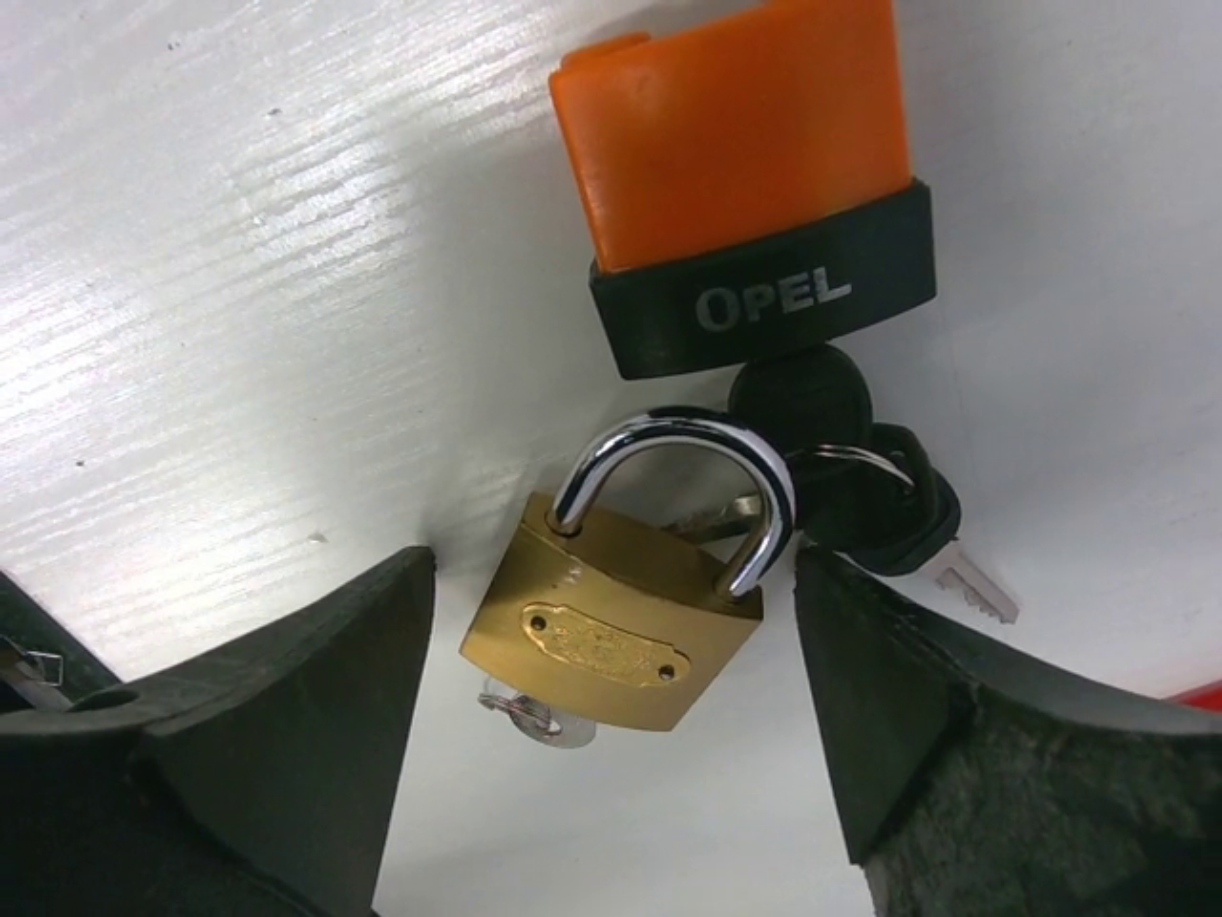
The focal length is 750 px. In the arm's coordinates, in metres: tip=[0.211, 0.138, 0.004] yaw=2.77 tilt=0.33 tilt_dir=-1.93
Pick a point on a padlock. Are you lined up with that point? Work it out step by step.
Padlock: at (608, 619)
Spot straight below the gripper: (614, 560)
Gap right in the image ≈ -0.001 m
Gap up in the image ≈ 0.002 m
Image right, in the arm's axes = (cos(yaw), sin(yaw)) = (cos(2.77), sin(2.77)) = (-0.932, 0.363)
Image up, in the arm's axes = (-sin(yaw), cos(yaw)) = (-0.363, -0.932)
Move = gap right × image right + gap up × image up = -0.001 × (-0.932, 0.363) + 0.002 × (-0.363, -0.932) = (0.000, -0.002) m
New position = tip + move = (0.211, 0.138) + (0.000, -0.002) = (0.211, 0.136) m
Distance to move = √(0.000² + (-0.002)²) = 0.002 m
Lined up (within 0.02 m)? 0.002 < 0.02, so yes
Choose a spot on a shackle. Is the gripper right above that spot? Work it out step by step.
Shackle: at (715, 430)
Spot straight below the gripper: (614, 560)
Gap right in the image ≈ 0.016 m
Gap up in the image ≈ 0.039 m
Image right, in the arm's axes = (cos(yaw), sin(yaw)) = (cos(2.77), sin(2.77)) = (-0.932, 0.363)
Image up, in the arm's axes = (-sin(yaw), cos(yaw)) = (-0.363, -0.932)
Move = gap right × image right + gap up × image up = 0.016 × (-0.932, 0.363) + 0.039 × (-0.363, -0.932) = (-0.029, -0.031) m
New position = tip + move = (0.211, 0.138) + (-0.029, -0.031) = (0.182, 0.107) m
Distance to move = √((-0.029)² + (-0.031)²) = 0.042 m
Lined up (within 0.02 m)? 0.042 ≥ 0.02, so no
